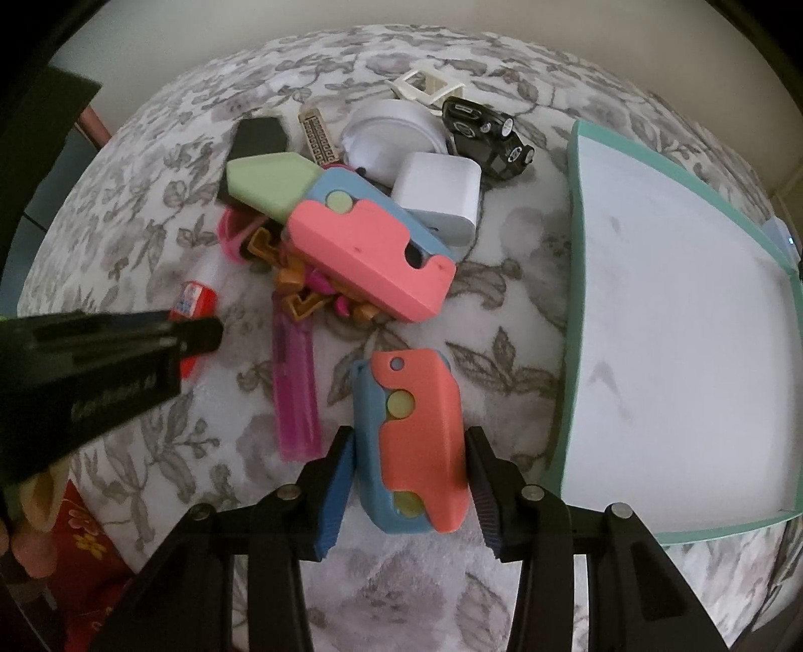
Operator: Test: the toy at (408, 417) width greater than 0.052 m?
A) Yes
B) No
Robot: B
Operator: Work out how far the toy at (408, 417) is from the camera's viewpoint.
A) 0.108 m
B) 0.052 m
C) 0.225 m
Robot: A
